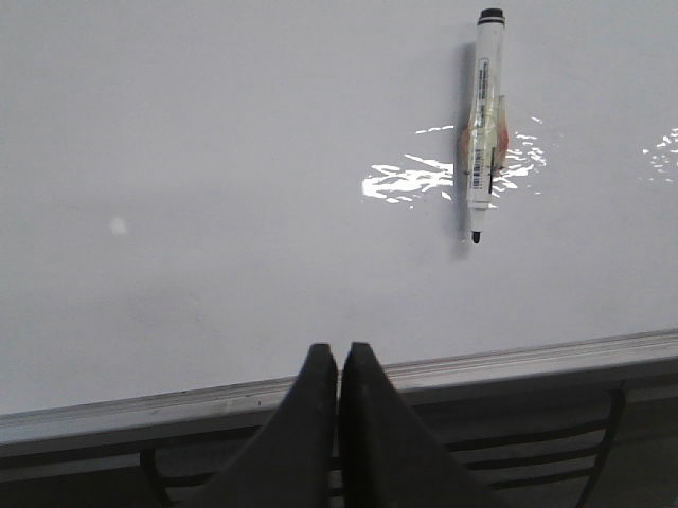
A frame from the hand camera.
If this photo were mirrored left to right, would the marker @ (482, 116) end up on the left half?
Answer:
yes
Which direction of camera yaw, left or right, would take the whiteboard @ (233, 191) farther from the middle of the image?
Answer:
right
